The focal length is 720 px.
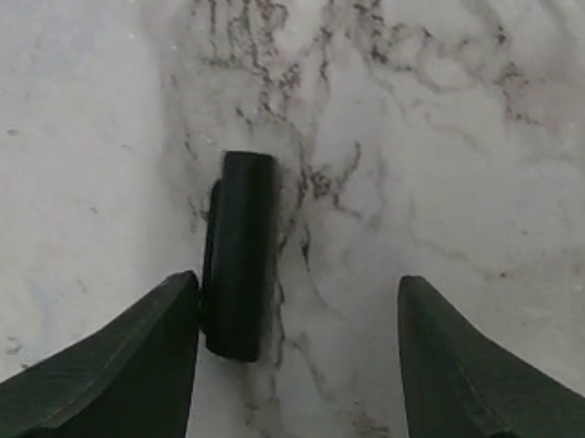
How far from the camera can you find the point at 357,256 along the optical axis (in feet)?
0.502

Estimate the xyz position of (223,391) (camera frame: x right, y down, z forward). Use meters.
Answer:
(-0.015, 0.037, 0.157)

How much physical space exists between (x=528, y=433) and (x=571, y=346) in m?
0.085

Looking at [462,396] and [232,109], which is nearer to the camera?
[462,396]

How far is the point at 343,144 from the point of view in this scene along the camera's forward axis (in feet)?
0.500

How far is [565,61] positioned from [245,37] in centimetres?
6.8

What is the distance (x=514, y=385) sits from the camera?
3.51 inches

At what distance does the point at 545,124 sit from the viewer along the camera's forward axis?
0.148 metres

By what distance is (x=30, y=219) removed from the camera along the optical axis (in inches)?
6.27

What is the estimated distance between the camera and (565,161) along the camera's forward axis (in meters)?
0.148

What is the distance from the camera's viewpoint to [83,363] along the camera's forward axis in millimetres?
100

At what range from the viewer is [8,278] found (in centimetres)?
16.0

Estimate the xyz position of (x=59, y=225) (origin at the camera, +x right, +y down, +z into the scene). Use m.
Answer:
(-0.050, 0.001, 0.159)

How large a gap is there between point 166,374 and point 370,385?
0.051m

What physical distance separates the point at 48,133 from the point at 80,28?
24 mm

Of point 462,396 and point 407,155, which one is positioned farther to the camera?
point 407,155

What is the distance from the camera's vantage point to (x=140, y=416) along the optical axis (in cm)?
10.5

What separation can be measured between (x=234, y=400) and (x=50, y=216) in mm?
56

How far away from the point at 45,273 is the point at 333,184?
0.066 metres

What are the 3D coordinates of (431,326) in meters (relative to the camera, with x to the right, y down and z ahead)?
(0.022, 0.017, 0.115)
